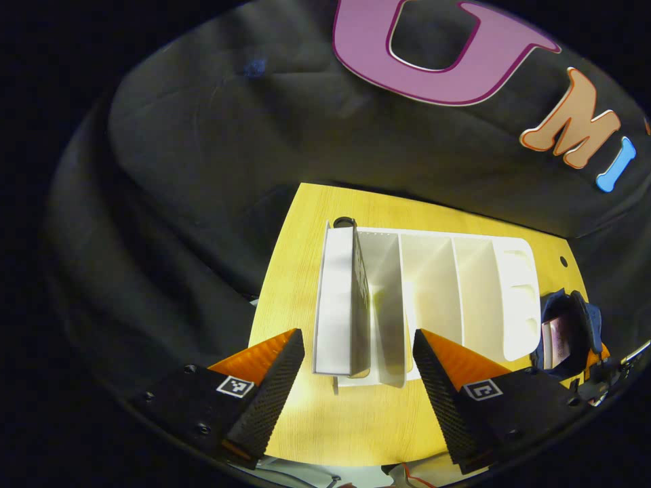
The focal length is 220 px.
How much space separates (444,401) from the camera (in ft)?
0.204

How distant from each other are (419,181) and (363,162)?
15.2cm

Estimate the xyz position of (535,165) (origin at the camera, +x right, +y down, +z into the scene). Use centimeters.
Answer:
(47.4, -22.1, 29.2)

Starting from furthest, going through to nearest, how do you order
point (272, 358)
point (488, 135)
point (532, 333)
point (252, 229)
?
point (252, 229), point (488, 135), point (532, 333), point (272, 358)

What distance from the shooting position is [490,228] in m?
0.530

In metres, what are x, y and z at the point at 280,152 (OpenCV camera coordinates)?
(-0.110, -0.234, 0.447)

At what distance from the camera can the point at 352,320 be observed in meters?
0.174

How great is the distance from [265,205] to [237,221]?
3.60 inches

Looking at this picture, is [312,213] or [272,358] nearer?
[272,358]

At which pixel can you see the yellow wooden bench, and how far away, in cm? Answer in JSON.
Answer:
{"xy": [288, 271], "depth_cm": 46.5}

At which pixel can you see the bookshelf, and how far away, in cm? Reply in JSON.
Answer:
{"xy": [451, 298], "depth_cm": 27.8}

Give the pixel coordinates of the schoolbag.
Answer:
(569,332)

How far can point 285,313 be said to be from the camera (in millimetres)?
416

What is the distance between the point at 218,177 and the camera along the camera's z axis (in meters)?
0.411

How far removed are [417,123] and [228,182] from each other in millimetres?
414

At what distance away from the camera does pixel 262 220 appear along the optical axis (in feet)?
1.957

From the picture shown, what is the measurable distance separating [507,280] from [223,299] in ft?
2.406

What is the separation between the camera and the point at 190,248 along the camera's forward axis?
19.67 inches

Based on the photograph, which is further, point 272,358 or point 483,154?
point 483,154

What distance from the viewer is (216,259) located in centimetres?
59.0
